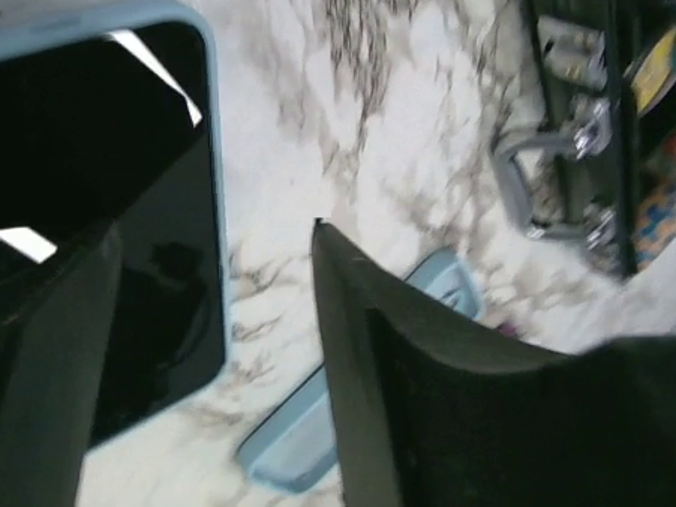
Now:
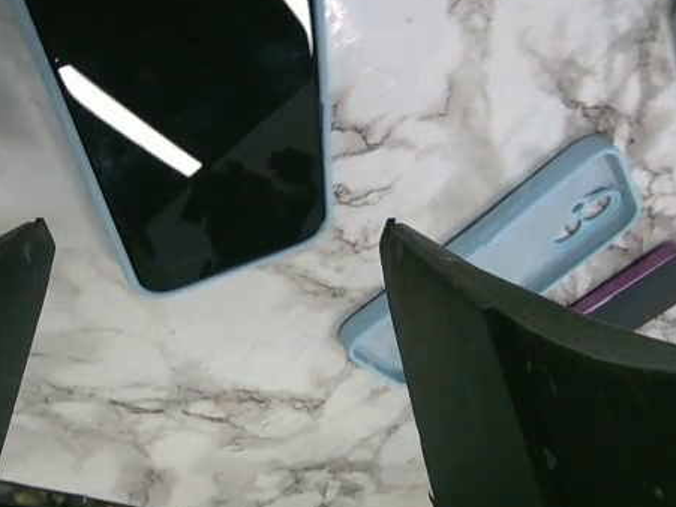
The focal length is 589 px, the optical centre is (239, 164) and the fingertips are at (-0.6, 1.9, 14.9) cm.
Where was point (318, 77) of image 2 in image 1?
[217, 228]
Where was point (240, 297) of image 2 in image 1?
[144, 442]
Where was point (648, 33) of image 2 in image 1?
[475, 168]
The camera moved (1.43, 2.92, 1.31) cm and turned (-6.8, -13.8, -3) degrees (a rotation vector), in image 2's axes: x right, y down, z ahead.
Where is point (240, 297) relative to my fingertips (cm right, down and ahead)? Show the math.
Same point in image 1: (144, 442)
Lens distortion: small
Without the rotation = (144, 442) rotated by (6.8, 13.8, 3) degrees = (276, 356)
Disparity in y = 356 - 297 = 59 px
Pixels from centre = 356 - 164 = 192 px
Depth = (focal length * move down - pixels from centre * move ahead) / disparity = (589 * 2.92 - 192 * 1.31) / 59 = (1719.88 - 251.52) / 59 = 1468.36 / 59 = 24.9 cm
Right of the camera = (x - centre x) * depth / focal length = (240 - 239) * 24.9 / 589 = 0.0 cm
Down from the camera = (y - centre y) * depth / focal length = (297 - 164) * 24.9 / 589 = 5.6 cm
From the fingertips = (right, down, depth) - fingertips = (0.0, 5.6, 24.9) - (-0.6, 1.9, 14.9) = (0.6, 3.7, 10.0) cm
If I closed now, would that point be between the fingertips? no
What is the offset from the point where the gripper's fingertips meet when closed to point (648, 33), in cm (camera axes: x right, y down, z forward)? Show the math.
Same point in image 1: (475, 168)
Lens distortion: small
Without the rotation = (475, 168) rotated by (6.8, 13.8, 3) degrees = (665, 111)
Disparity in y = 111 - 33 = 78 px
Pixels from centre = 111 - 164 = -53 px
Depth = (focal length * move down - pixels from centre * move ahead) / disparity = (589 * 2.92 - (-53) * 1.31) / 78 = (1719.88 - (-69.43)) / 78 = 1789.31 / 78 = 22.9 cm
Right of the camera ≈ 16.1 cm
Down from the camera ≈ -5.2 cm
From the fingertips = (right, down, depth) - fingertips = (16.1, -5.2, 22.9) - (-0.6, 1.9, 14.9) = (16.7, -7.1, 8.0) cm
If I closed now, would that point be between the fingertips? no
